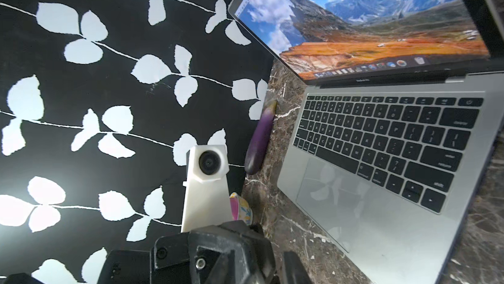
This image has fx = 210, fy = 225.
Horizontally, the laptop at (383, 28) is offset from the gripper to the right.
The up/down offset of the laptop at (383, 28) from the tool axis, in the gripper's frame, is 90 millimetres up.
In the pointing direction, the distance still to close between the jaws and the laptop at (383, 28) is 162 millimetres.
